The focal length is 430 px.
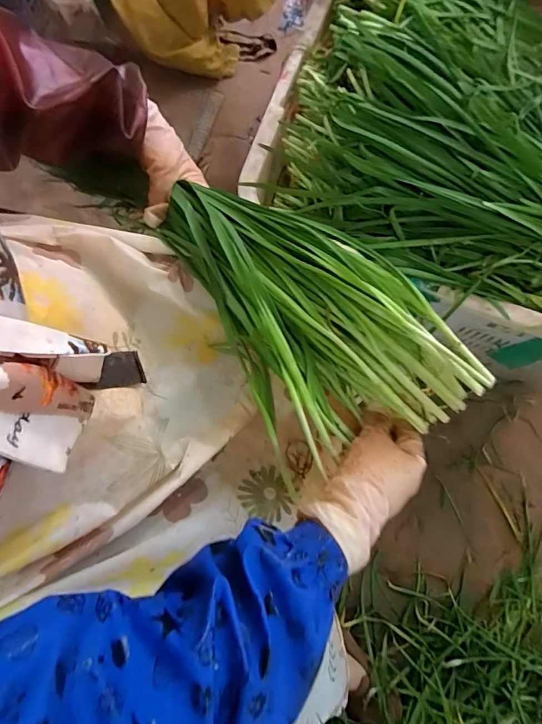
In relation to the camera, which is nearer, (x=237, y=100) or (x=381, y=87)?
(x=381, y=87)

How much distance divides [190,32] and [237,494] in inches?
37.55

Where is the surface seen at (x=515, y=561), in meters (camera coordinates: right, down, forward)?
(0.447, 0.365, 0.788)

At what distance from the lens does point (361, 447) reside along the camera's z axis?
0.356 m

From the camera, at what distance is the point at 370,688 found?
0.682 metres

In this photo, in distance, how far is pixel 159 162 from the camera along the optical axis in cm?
41.6

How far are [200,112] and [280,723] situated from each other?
3.597ft

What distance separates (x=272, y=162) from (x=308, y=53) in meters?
0.158

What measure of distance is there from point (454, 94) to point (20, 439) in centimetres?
55.2

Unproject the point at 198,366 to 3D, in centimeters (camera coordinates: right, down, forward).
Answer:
(-7.5, 0.5, 44.5)

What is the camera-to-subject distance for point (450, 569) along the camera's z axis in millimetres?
788

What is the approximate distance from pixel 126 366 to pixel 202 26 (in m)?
0.865

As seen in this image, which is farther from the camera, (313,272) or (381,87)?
(381,87)

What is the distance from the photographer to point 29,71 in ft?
1.130

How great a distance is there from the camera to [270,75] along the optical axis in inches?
40.84

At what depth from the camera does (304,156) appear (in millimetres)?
563

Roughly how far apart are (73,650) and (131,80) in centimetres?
43.5

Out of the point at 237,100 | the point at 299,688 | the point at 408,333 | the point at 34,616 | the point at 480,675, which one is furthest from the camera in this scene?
the point at 237,100

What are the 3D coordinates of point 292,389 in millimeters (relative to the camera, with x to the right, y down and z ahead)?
(18, 23, 361)

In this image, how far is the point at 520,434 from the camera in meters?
0.850

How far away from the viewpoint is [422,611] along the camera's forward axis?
0.776m

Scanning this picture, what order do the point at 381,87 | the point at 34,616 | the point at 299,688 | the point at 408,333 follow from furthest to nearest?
the point at 381,87, the point at 408,333, the point at 299,688, the point at 34,616

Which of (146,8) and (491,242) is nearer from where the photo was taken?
(491,242)
